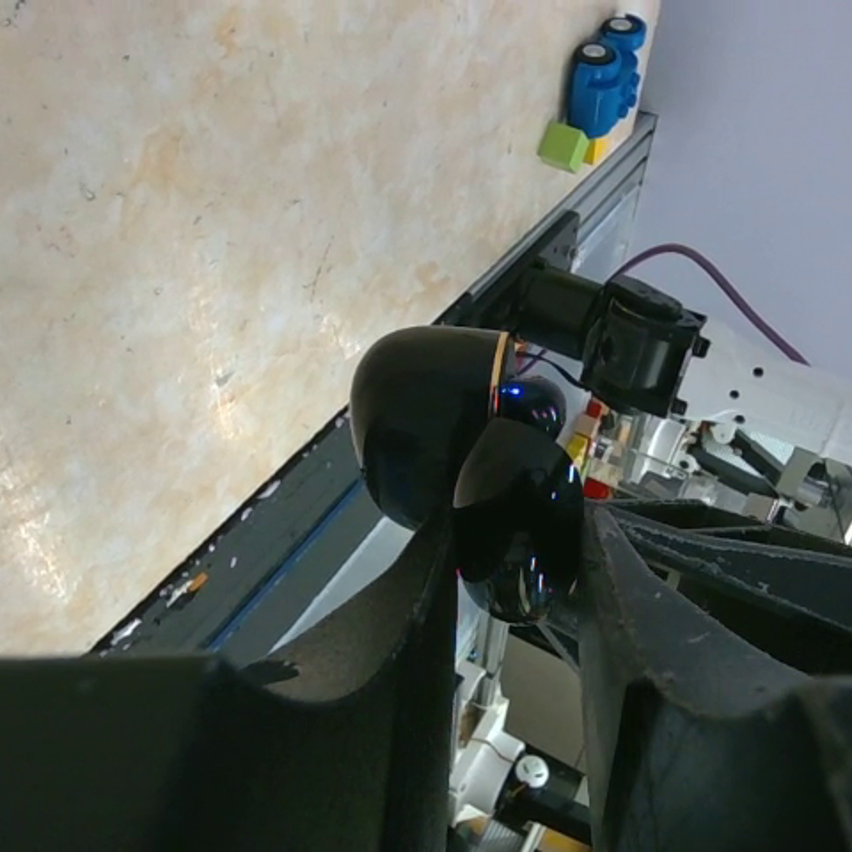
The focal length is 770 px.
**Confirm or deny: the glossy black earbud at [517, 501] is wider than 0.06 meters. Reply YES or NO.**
NO

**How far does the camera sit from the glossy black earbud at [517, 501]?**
about 0.130 meters

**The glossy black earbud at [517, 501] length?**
about 0.036 meters

